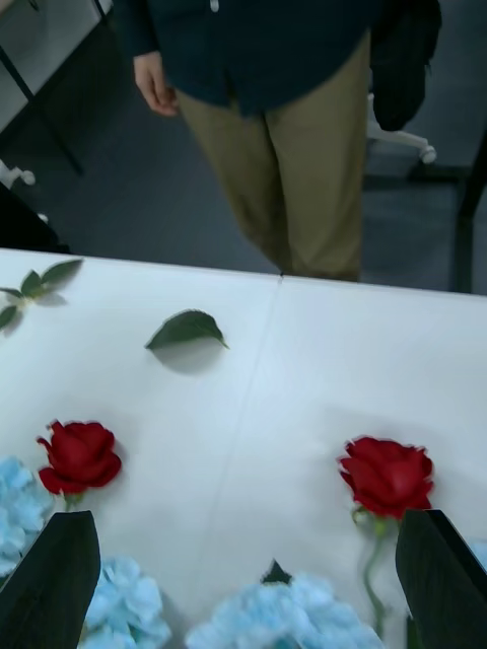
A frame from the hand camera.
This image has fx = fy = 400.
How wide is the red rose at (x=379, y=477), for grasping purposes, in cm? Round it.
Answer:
Around 8 centimeters
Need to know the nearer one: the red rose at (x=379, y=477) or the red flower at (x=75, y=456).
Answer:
The red rose
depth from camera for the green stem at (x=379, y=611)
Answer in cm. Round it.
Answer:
Around 34 centimeters
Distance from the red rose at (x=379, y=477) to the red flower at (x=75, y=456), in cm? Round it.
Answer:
Around 31 centimeters
